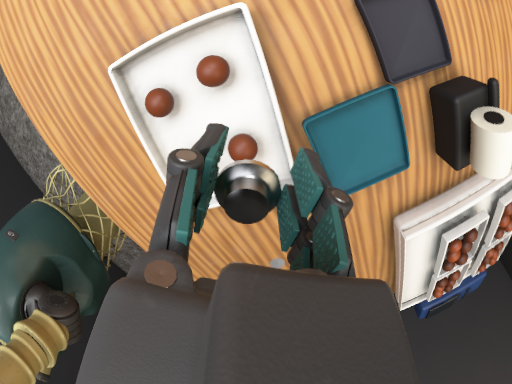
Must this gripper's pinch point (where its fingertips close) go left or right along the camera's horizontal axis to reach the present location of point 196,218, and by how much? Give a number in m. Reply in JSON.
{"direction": "left", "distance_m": 0.031}

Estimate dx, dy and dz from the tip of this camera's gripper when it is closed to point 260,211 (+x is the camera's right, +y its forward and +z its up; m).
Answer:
(0.004, 0.008, -0.018)

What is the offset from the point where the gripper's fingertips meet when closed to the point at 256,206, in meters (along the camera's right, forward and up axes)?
(0.002, 0.006, -0.015)

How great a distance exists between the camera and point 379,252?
501 millimetres

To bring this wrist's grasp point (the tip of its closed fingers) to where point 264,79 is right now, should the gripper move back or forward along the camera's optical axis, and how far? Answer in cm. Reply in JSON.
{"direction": "forward", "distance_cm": 13.4}

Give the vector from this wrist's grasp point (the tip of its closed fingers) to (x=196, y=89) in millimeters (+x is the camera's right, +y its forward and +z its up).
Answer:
(-82, 145, 139)

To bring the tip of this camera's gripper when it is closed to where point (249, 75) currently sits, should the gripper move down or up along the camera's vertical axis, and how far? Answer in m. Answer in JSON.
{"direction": "up", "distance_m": 0.151}

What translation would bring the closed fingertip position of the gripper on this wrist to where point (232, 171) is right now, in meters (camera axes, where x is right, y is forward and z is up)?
(-0.014, 0.010, 0.008)

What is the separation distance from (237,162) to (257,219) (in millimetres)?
40

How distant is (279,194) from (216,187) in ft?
0.147

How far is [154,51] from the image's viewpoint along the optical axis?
0.800ft

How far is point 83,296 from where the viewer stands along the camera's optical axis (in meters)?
0.556

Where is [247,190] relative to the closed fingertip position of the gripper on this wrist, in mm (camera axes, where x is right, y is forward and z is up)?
(-4, -1, -5)

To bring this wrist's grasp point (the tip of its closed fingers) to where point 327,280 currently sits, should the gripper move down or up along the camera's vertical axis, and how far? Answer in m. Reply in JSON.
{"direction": "down", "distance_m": 0.019}

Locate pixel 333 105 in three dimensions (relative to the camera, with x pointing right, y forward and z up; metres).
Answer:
(0.115, 0.298, 0.128)

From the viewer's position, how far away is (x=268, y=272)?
1.15 inches

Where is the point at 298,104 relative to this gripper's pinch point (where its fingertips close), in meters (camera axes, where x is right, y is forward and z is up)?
(0.063, 0.164, 0.121)

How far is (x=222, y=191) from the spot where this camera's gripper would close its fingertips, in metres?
0.030

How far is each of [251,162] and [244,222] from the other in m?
0.041

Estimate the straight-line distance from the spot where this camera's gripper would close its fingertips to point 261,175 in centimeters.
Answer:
1.3
